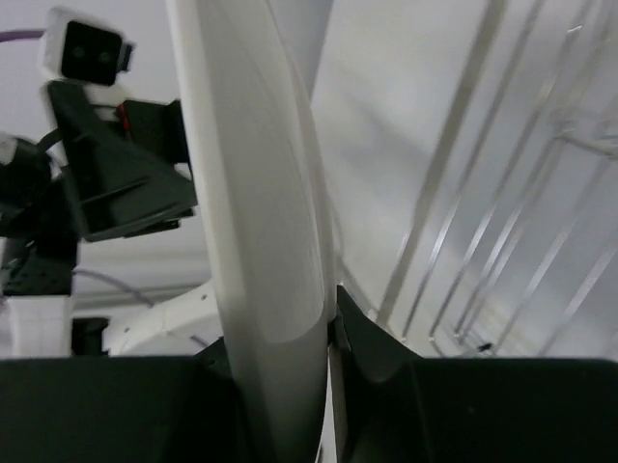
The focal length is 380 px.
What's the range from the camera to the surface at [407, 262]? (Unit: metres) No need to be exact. 0.44 metres.
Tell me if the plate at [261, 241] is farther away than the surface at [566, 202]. No.
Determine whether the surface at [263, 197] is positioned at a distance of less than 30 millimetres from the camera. No.
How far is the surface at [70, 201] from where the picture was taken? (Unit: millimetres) 228 millimetres.
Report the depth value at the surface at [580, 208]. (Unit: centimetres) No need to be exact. 27 centimetres.
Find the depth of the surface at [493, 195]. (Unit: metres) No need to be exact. 0.33 metres.
